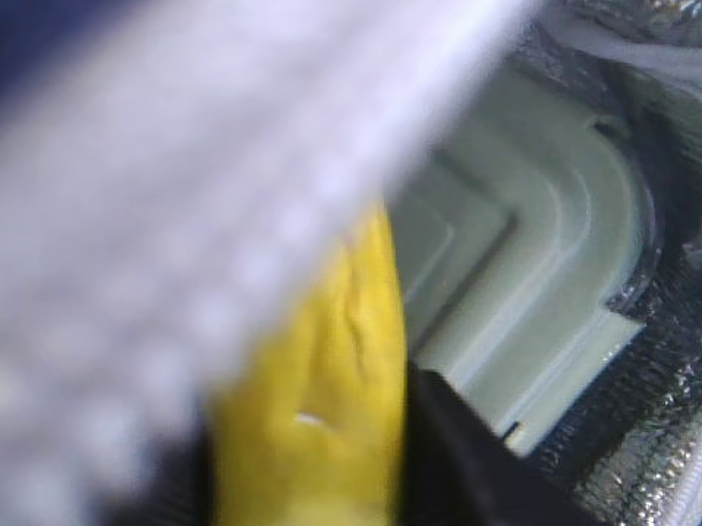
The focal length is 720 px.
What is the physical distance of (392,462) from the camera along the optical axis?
0.328 feet

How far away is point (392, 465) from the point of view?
0.100 metres

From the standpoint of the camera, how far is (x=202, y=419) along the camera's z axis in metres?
0.105

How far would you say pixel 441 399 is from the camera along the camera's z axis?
0.104 metres

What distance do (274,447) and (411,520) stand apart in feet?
0.087

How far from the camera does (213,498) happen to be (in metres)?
0.103

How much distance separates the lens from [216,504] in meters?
0.103

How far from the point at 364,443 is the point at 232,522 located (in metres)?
0.022

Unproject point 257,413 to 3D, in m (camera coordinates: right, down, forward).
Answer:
(-0.013, 0.020, 0.095)

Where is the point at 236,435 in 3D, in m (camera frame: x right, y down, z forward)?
(-0.016, 0.024, 0.098)

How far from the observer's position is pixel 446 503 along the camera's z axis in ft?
0.292

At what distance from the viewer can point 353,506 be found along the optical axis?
0.321 ft

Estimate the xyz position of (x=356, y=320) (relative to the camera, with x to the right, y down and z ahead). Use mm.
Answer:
(1, 8, 95)

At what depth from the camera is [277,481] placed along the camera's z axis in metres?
0.096
